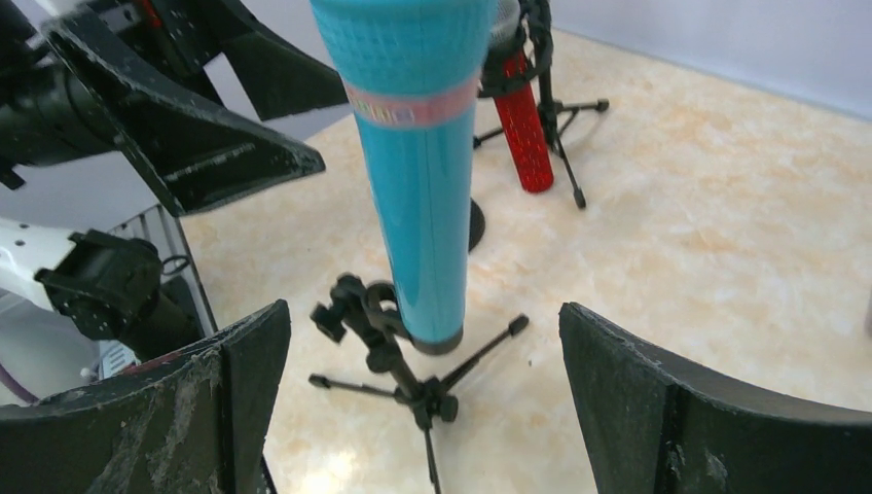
The approach depth from the fingertips to the light blue microphone seen at [407, 45] is about 11 mm.
Measured from the fingertips, the red microphone seen at [516, 105] is 347 mm away.
Relative to the jaws, the side-to-side position of the light blue microphone seen at [407, 45] is 2 mm to the left.
Measured at the fingertips, my distance to the stand seen at [355, 313] is 110 mm.
